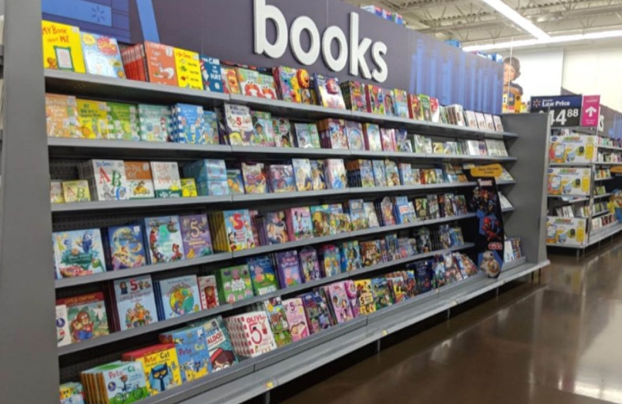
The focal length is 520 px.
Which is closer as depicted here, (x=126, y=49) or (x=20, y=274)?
(x=20, y=274)

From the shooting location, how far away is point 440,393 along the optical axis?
3.67 meters

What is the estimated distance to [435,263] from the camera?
5.43m

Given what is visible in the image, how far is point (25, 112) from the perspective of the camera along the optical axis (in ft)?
7.18

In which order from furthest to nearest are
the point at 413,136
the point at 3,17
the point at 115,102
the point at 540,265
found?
1. the point at 540,265
2. the point at 413,136
3. the point at 115,102
4. the point at 3,17

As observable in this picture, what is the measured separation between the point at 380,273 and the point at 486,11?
1218 centimetres

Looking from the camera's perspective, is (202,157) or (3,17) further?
(202,157)

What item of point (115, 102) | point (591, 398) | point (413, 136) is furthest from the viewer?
point (413, 136)

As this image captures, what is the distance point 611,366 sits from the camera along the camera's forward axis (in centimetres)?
423

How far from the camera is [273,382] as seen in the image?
10.8ft

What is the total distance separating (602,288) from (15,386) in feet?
22.9

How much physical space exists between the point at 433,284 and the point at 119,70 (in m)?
3.80

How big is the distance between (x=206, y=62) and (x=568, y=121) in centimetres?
824

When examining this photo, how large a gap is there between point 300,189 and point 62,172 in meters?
1.66

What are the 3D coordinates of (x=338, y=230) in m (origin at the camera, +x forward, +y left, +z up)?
(4.30, -0.23, -0.24)

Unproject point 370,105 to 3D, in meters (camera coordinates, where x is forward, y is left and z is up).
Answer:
(4.60, -0.53, 0.86)

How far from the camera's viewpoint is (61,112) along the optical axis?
2.54 meters

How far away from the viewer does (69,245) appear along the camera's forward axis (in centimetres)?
262

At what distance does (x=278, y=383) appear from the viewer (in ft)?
10.9

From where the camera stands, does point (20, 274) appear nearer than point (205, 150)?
Yes

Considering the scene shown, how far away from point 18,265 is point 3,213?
23cm

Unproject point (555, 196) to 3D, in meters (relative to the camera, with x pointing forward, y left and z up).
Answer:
(9.36, -4.43, 0.10)

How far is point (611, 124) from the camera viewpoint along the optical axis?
37.0ft
